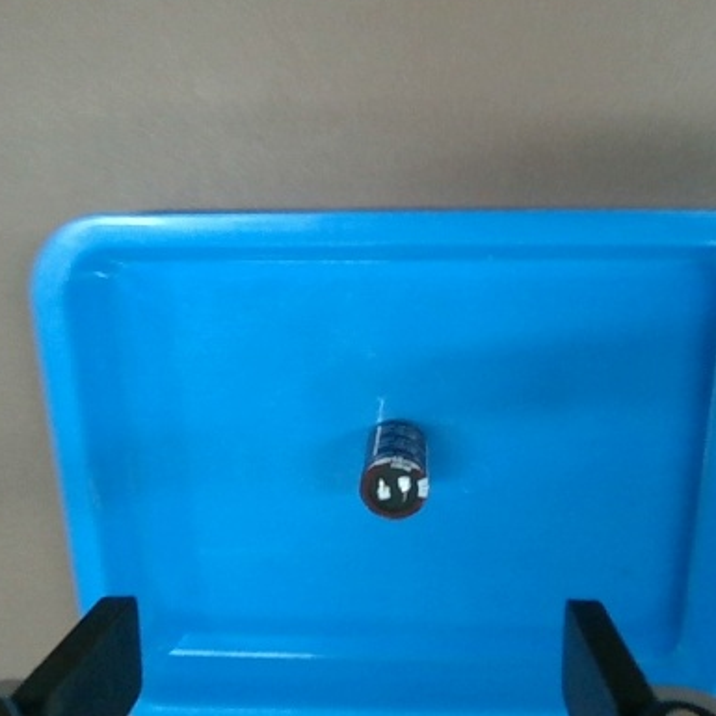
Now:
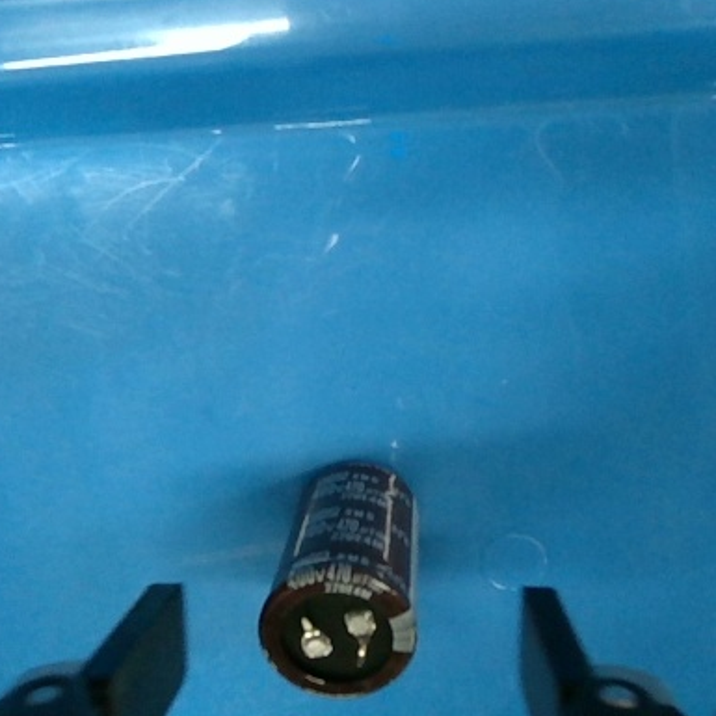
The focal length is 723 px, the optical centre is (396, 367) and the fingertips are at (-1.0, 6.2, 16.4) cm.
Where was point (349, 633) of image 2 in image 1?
[399, 487]
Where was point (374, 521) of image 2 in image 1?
[410, 443]
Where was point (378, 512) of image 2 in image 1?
[411, 440]
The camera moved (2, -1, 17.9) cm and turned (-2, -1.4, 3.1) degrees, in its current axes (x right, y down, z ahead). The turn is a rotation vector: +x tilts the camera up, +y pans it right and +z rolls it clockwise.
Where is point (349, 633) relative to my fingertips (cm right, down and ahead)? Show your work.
Match in image 1: (399, 487)
Lens distortion: small
With the camera's turn undone = (399, 487) rotated by (2, 1.4, -3.1) degrees = (422, 460)
Disparity in y = 460 - 633 = -173 px
Pixels from centre = 460 - 367 = 93 px
Depth = (focal length * move down - pixels from centre * move ahead) / disparity = (723 * (-1) - 93 * 17.9) / (-173) = (-723 - 1664.7) / (-173) = -2387.7 / (-173) = 13.8 cm
Right of the camera = (x - centre x) * depth / focal length = (349 - 396) * 13.8 / 723 = -0.9 cm
Down from the camera = (y - centre y) * depth / focal length = (633 - 367) * 13.8 / 723 = 5.1 cm
From the fingertips = (right, down, depth) - fingertips = (-0.9, 5.1, 13.8) - (-1.0, 6.2, 16.4) = (0.1, -1.1, -2.6) cm
Between the fingers? maybe
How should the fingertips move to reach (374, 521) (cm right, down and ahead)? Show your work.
Match in image 1: (410, 443)
Lens distortion: small
With the camera's turn undone = (410, 443) rotated by (2, 1.4, -3.1) degrees = (431, 416)
Disparity in y = 416 - 521 = -105 px
Pixels from centre = 416 - 367 = 49 px
Depth = (focal length * move down - pixels from centre * move ahead) / disparity = (723 * (-1) - 49 * 17.9) / (-105) = (-723 - 877.1) / (-105) = -1600.1 / (-105) = 15.2 cm
Right of the camera = (x - centre x) * depth / focal length = (374 - 396) * 15.2 / 723 = -0.5 cm
Down from the camera = (y - centre y) * depth / focal length = (521 - 367) * 15.2 / 723 = 3.2 cm
From the fingertips = (right, down, depth) - fingertips = (-0.5, 3.2, 15.2) - (-1.0, 6.2, 16.4) = (0.5, -3.0, -1.2) cm
Between the fingers? no
